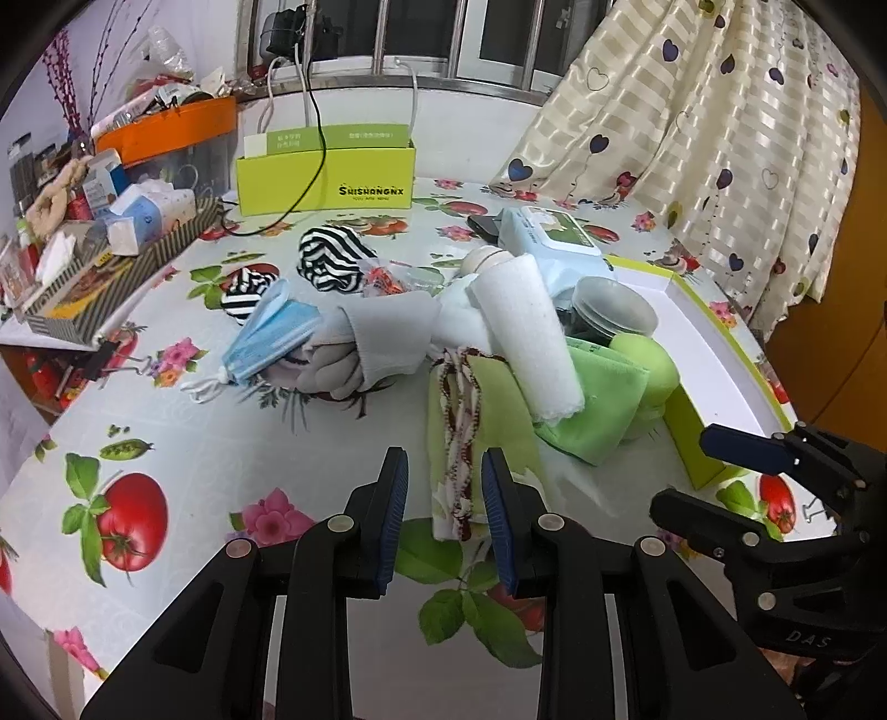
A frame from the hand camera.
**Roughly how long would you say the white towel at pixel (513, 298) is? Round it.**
Lengthwise, the white towel at pixel (513, 298) comes in at around 10 cm.

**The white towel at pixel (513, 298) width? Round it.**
The white towel at pixel (513, 298) measures 4 cm across.

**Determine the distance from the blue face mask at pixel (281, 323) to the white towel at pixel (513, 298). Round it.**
The distance separating the blue face mask at pixel (281, 323) and the white towel at pixel (513, 298) is roughly 16 cm.

